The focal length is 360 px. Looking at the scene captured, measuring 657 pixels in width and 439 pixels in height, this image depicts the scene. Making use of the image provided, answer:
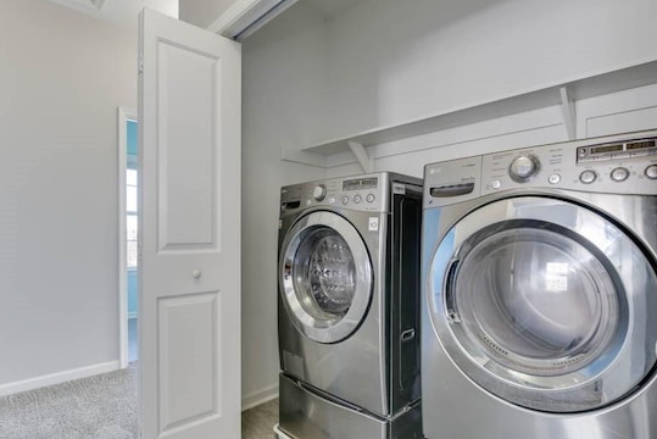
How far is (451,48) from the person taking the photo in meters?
2.05

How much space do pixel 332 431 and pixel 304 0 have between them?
8.46 ft

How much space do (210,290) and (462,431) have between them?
111 cm

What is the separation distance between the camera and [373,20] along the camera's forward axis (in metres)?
2.40

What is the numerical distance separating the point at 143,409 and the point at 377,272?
3.52 feet

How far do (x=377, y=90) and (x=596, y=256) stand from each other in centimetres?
173

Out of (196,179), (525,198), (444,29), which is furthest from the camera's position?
(444,29)

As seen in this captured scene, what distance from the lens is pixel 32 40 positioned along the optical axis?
231 cm

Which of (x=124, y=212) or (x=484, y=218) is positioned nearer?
(x=484, y=218)

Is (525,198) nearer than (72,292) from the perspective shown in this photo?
Yes

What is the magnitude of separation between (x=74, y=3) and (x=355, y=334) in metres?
2.85

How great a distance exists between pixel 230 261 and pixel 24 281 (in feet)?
5.35

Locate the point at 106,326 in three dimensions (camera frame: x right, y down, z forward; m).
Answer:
(-1.64, 0.79, 2.56)

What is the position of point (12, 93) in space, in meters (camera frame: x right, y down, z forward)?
(-2.02, -0.80, 2.23)

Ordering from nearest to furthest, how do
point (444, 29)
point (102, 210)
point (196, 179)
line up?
point (196, 179)
point (444, 29)
point (102, 210)

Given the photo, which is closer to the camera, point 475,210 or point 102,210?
point 475,210

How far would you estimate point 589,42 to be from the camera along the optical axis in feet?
5.31

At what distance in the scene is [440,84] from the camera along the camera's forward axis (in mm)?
2096

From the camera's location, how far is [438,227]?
124cm

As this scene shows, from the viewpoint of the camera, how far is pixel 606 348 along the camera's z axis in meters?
0.95

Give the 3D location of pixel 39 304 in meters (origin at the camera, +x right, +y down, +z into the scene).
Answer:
(-1.92, 0.56, 2.28)

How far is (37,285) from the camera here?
2.28 meters

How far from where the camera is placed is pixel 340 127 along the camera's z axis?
2560 millimetres
